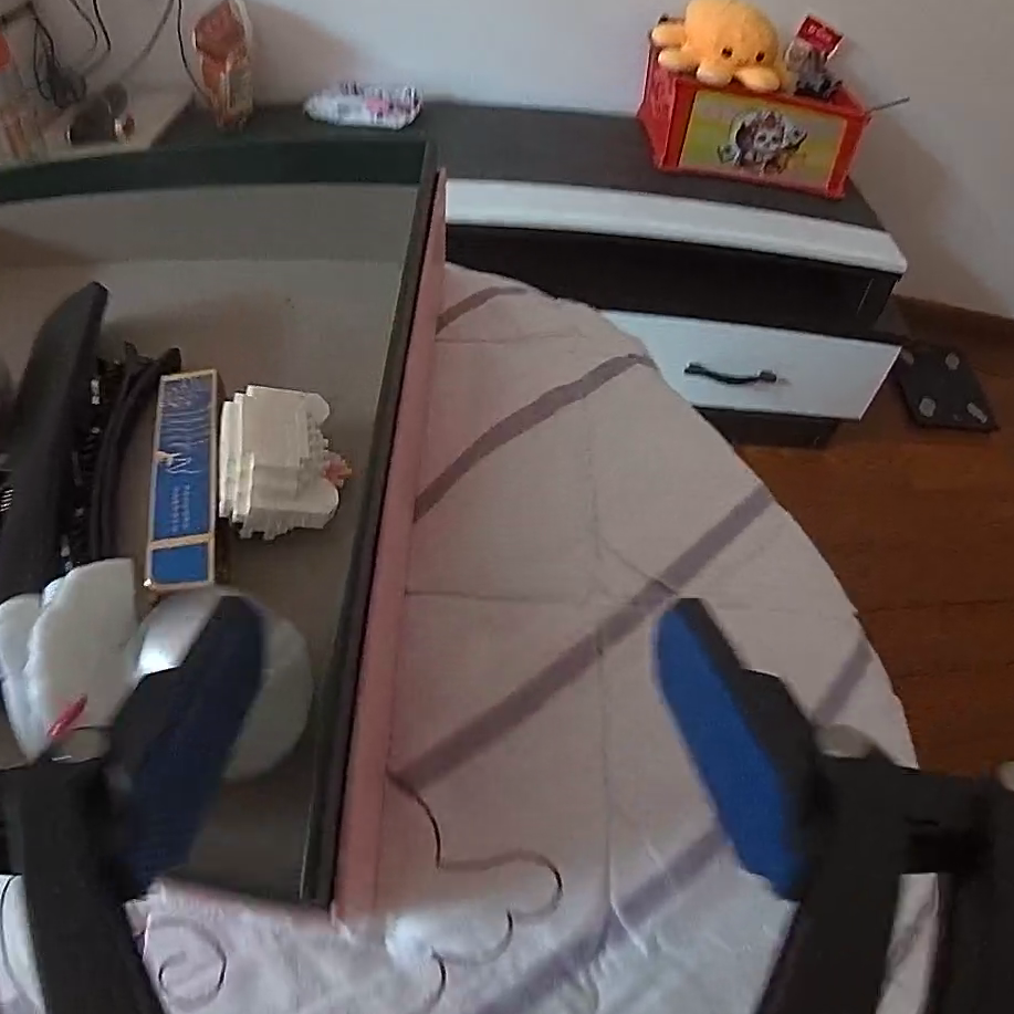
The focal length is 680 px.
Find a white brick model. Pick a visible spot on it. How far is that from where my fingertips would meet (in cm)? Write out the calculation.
Where the fingertips would meet: pixel (461, 623), depth ≈ 12.9 cm
White brick model: pixel (282, 464), depth ≈ 17.3 cm
Ahead = object depth - fingertip depth = 17.3 - 12.9 = 4.4 cm
Right of the fingertips ≈ -4.6 cm
Down from the fingertips ≈ -2.9 cm
Straight-line distance = √(ahead² + right² + down²) = √(4.4² + (-4.6)² + (-2.9)²) = 7.0 cm
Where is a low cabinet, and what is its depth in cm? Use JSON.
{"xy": [691, 232], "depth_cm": 84.5}
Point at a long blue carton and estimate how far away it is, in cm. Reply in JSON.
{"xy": [183, 470], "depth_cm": 18.4}
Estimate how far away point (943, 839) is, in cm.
5.5
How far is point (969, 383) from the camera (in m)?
1.220
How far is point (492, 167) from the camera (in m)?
0.928
